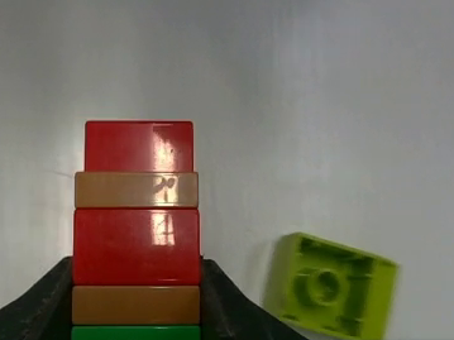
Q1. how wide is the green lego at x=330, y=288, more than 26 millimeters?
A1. Yes.

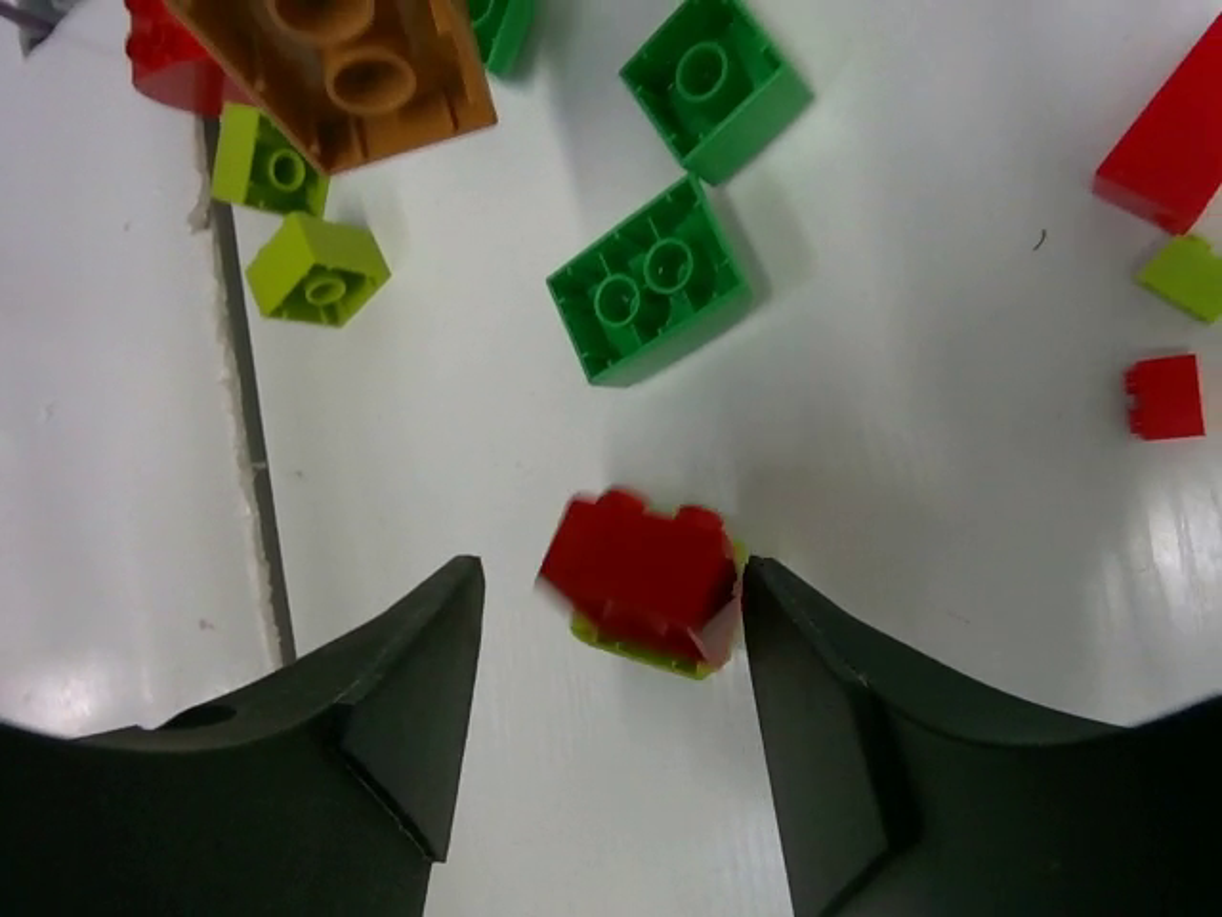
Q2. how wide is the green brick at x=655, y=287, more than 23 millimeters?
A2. Yes.

